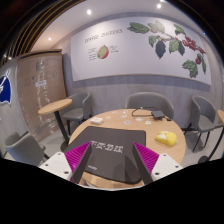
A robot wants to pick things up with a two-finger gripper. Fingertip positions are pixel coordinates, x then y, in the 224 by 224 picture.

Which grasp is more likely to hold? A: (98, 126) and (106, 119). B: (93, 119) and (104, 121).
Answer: B

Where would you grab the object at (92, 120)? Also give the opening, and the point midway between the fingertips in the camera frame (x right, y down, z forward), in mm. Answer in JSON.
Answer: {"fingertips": [[89, 121], [101, 124]], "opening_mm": 86, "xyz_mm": [-95, 62, 482]}

